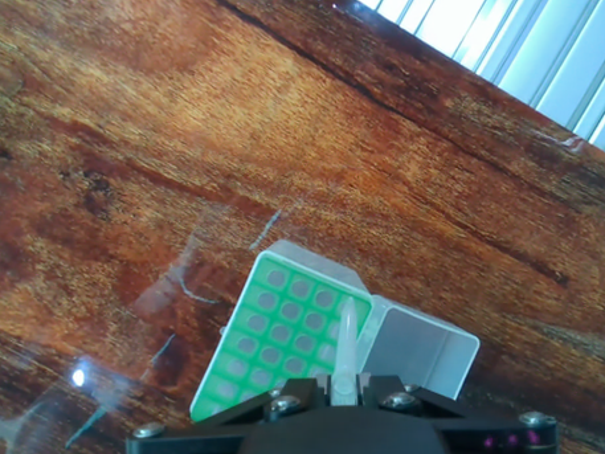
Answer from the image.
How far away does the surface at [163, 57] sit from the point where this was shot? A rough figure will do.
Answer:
0.53 m
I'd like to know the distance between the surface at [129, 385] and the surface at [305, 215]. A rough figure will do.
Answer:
0.22 m
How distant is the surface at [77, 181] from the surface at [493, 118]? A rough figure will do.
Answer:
0.37 m
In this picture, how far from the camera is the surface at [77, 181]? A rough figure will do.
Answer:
0.54 m
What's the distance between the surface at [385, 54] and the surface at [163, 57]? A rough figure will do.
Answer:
0.19 m
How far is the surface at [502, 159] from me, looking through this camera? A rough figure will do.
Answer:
0.53 m
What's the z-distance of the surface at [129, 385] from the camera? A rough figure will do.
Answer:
0.56 m
